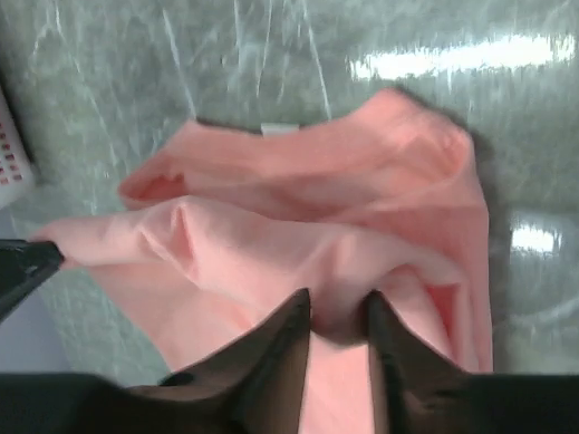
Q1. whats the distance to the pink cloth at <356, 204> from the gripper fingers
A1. 69 mm

